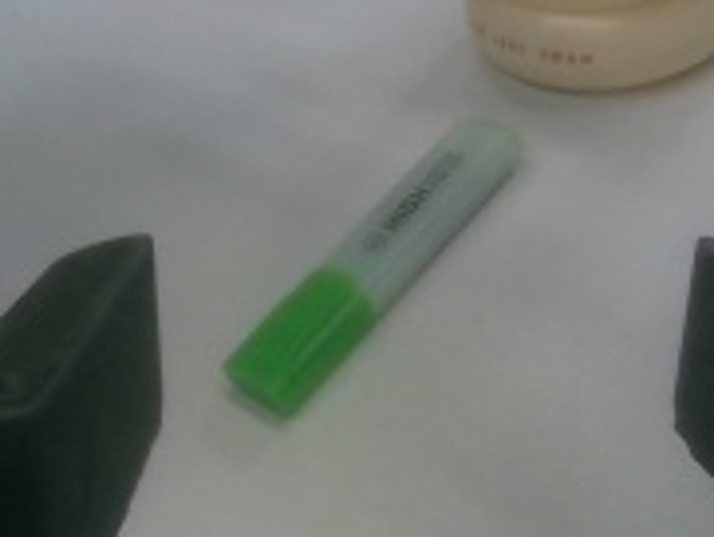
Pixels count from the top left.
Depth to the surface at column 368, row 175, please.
29.4 cm
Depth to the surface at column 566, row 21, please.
27.6 cm
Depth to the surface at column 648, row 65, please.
28.0 cm
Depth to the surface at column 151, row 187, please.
31.9 cm
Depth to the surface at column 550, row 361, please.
22.5 cm
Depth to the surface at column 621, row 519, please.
19.2 cm
